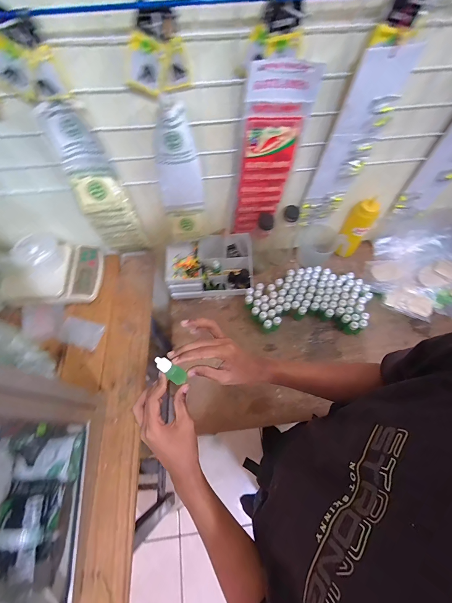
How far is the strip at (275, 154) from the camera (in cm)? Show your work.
Opposite edges: (289, 57), (249, 232)
True size ≈ 36.9 cm
Apparent size = √((289 − 249)² + (232 − 57)²) = 180 px
Focal length ≈ 270 px
Distance = focal length × true size ÷ apparent size = 270 × 36.9 ÷ 180 = 55.4 cm
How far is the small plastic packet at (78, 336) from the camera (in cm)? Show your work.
Opposite edges: (60, 326), (100, 339)
True size ≈ 9.8 cm
Apparent size = √((100 − 60)² + (339 − 326)²) = 42 px
Distance = focal length × true size ÷ apparent size = 270 × 9.8 ÷ 42 = 63.0 cm
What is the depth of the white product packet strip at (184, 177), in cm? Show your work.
Opposite edges: (166, 96), (186, 240)
True size ≈ 31.3 cm
Apparent size = √((186 − 166)² + (240 − 96)²) = 145 px
Distance = focal length × true size ÷ apparent size = 270 × 31.3 ÷ 145 = 58.3 cm
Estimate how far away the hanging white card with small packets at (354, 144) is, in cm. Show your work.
Opposite edges: (395, 45), (308, 224)
True size ≈ 41.4 cm
Apparent size = √((395 − 308)² + (224 − 45)²) = 199 px
Distance = focal length × true size ÷ apparent size = 270 × 41.4 ÷ 199 = 56.2 cm
